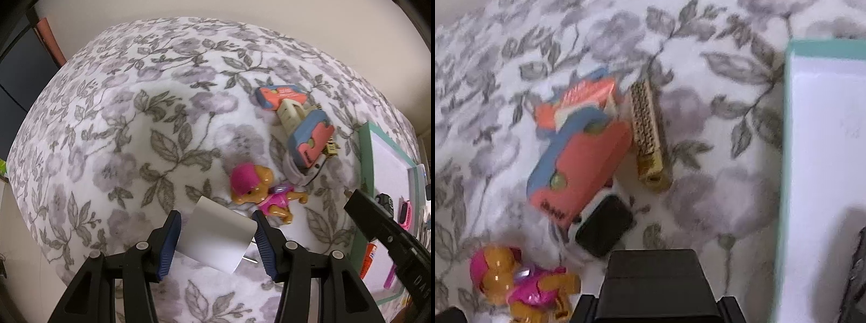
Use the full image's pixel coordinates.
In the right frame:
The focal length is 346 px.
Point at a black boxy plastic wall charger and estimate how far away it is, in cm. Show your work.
Location: (654, 317)
Edges: (594, 316), (720, 316)
Apparent size = 720 - 594 = 126 px
True size ≈ 3.7 cm
Depth = focal length × true size / apparent size = 346 × 3.7 / 126 = 10.2 cm
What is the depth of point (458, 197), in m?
0.289
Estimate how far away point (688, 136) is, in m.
0.223
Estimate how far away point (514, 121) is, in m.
0.299
